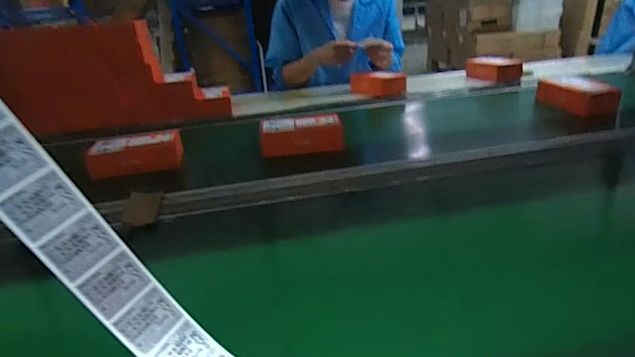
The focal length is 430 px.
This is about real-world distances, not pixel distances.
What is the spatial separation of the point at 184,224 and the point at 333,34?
40.18 inches

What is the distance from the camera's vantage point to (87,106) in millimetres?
1270

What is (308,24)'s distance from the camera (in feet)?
4.968

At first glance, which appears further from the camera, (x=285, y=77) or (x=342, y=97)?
(x=285, y=77)

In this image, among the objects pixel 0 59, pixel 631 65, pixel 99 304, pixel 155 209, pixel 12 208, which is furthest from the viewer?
pixel 631 65

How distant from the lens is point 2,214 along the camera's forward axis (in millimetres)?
275

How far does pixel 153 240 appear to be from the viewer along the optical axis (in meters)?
0.742

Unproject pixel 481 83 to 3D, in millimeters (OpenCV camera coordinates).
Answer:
(538, -313, 1404)

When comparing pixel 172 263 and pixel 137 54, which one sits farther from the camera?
pixel 137 54

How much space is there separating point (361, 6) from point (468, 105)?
515 millimetres

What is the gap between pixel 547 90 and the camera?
1156 mm

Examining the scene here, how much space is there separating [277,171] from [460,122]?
83.2cm

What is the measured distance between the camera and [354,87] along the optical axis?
54.58 inches

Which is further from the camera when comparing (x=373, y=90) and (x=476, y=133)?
(x=476, y=133)

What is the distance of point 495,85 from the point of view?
1353 mm

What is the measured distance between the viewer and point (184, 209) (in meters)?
0.770

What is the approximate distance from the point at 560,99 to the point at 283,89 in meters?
0.917

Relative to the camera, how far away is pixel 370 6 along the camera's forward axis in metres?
1.521

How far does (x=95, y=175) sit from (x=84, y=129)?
1.668 feet

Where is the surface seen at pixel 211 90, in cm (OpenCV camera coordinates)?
(-33.2, -27.8, 134.0)

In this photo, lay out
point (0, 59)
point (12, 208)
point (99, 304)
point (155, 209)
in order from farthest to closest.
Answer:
point (0, 59) → point (155, 209) → point (99, 304) → point (12, 208)

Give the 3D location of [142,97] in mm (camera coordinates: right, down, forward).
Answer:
(-521, -240, 1267)

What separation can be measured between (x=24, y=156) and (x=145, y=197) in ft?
1.733
